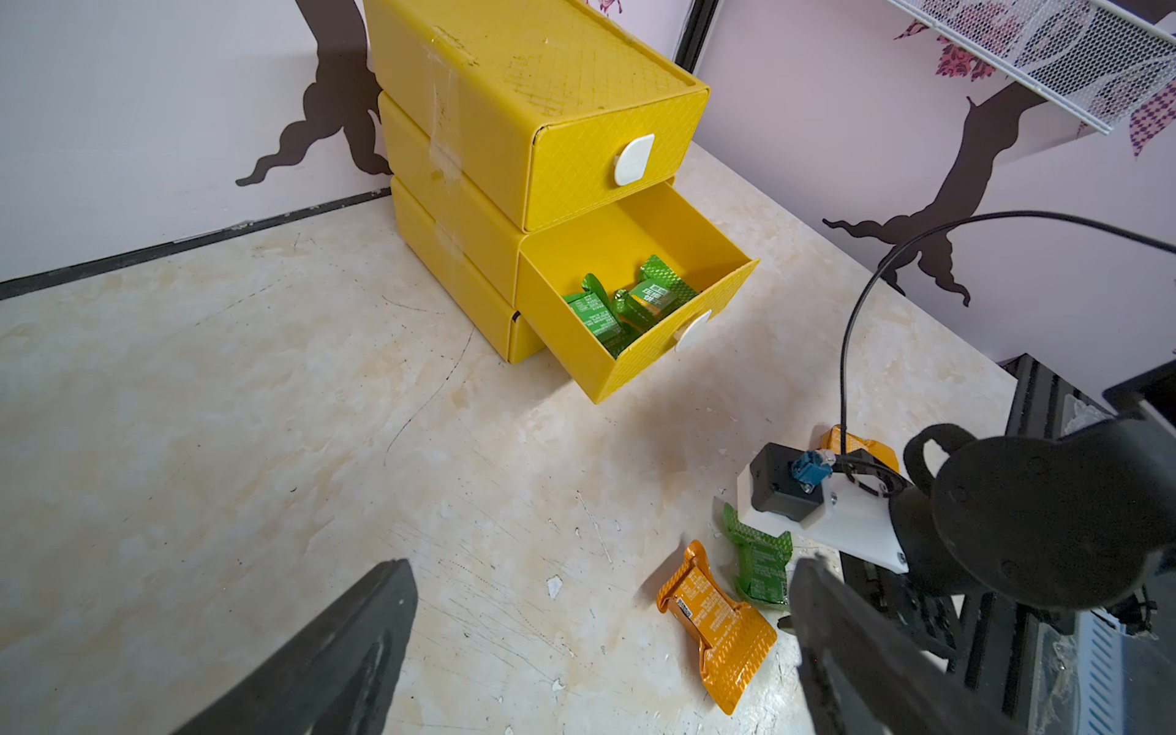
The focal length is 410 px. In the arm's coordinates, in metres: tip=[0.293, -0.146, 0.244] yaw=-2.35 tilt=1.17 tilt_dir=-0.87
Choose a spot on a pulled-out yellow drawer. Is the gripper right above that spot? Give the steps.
Pulled-out yellow drawer: at (651, 223)
Where the gripper would land: (521, 668)
Offset right in the picture ≈ 0.091 m
Offset up in the picture ≈ 0.347 m
Picture right, in the arm's axes = (cos(yaw), sin(yaw)) = (cos(-2.35), sin(-2.35)) = (-0.703, -0.711)
Picture up, in the arm's axes = (-sin(yaw), cos(yaw)) = (0.711, -0.703)
Move = offset right · picture right + offset up · picture up = 0.091 · (-0.703, -0.711) + 0.347 · (0.711, -0.703) = (0.183, -0.309) m
Target = tip + move = (0.293, -0.146) + (0.183, -0.309) = (0.476, -0.455) m
Length of the move = √(0.183² + (-0.309)²) = 0.359 m
Lined up (within 0.02 m)? 0.359 ≥ 0.02, so no
